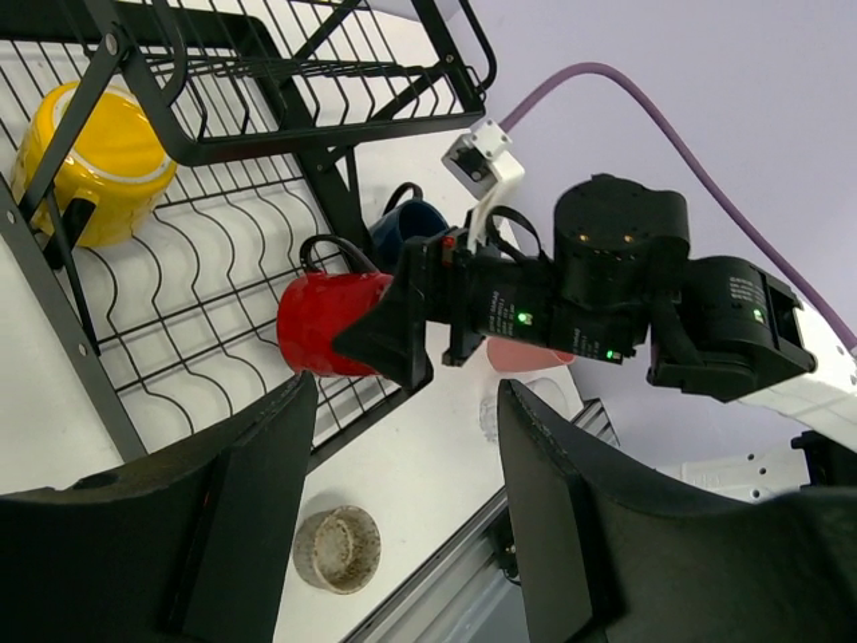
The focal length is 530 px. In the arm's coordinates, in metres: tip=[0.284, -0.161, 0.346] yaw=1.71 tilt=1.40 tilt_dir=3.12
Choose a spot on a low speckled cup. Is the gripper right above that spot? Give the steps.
Low speckled cup: at (338, 543)
Going straight down, the gripper lands at: (95, 496)
Error right in the image: about 0.208 m
Error up in the image: about -0.019 m
Image right, in the arm's axes = (cos(yaw), sin(yaw)) = (cos(1.71), sin(1.71)) = (-0.139, 0.990)
Image up, in the arm's axes = (-sin(yaw), cos(yaw)) = (-0.990, -0.139)
Move = error right * image right + error up * image up = 0.208 * (-0.139, 0.990) + (-0.019) * (-0.990, -0.139) = (-0.010, 0.209) m
Target = tip + move = (0.284, -0.161) + (-0.010, 0.209) = (0.274, 0.048) m
Distance to move = sqrt((-0.010)^2 + 0.209^2) = 0.209 m
Lined up (within 0.02 m)? 0.209 >= 0.02, so no
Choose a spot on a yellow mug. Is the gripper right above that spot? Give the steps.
Yellow mug: at (117, 170)
Going straight down, the gripper lands at: (95, 496)
Error right in the image: about -0.063 m (measured in the arm's xy plane; from this camera angle, the point appears right of the landing spot)
Error up in the image: about 0.183 m
Image right, in the arm's axes = (cos(yaw), sin(yaw)) = (cos(1.71), sin(1.71)) = (-0.139, 0.990)
Image up, in the arm's axes = (-sin(yaw), cos(yaw)) = (-0.990, -0.139)
Move = error right * image right + error up * image up = -0.063 * (-0.139, 0.990) + 0.183 * (-0.990, -0.139) = (-0.172, -0.088) m
Target = tip + move = (0.284, -0.161) + (-0.172, -0.088) = (0.112, -0.249) m
Distance to move = sqrt((-0.172)^2 + (-0.088)^2) = 0.193 m
Lined up (within 0.02 m)? 0.193 >= 0.02, so no
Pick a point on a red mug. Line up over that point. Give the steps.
Red mug: at (319, 304)
Going straight down, the gripper lands at: (95, 496)
Error right in the image: about 0.093 m
Error up in the image: about 0.144 m
Image right, in the arm's axes = (cos(yaw), sin(yaw)) = (cos(1.71), sin(1.71)) = (-0.139, 0.990)
Image up, in the arm's axes = (-sin(yaw), cos(yaw)) = (-0.990, -0.139)
Move = error right * image right + error up * image up = 0.093 * (-0.139, 0.990) + 0.144 * (-0.990, -0.139) = (-0.155, 0.072) m
Target = tip + move = (0.284, -0.161) + (-0.155, 0.072) = (0.129, -0.089) m
Distance to move = sqrt((-0.155)^2 + 0.072^2) = 0.171 m
Lined up before moving (within 0.02 m)? 0.171 >= 0.02, so no
